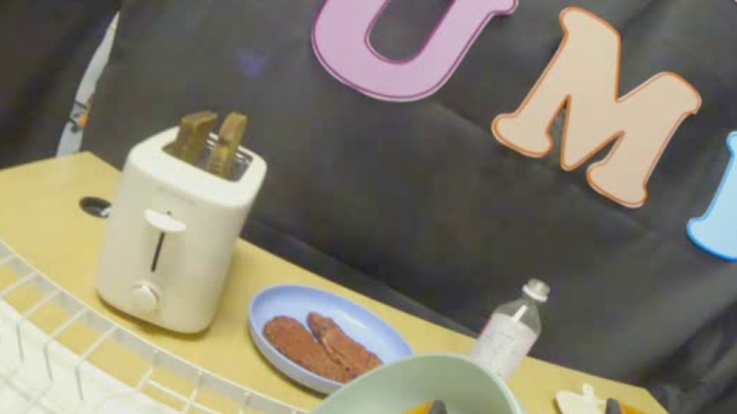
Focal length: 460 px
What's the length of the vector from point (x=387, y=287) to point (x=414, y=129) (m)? 0.330
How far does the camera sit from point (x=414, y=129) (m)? 0.798
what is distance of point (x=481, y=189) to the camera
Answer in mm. 805
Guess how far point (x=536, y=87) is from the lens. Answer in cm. 76.6
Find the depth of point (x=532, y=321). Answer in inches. 19.8
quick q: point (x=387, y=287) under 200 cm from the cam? yes
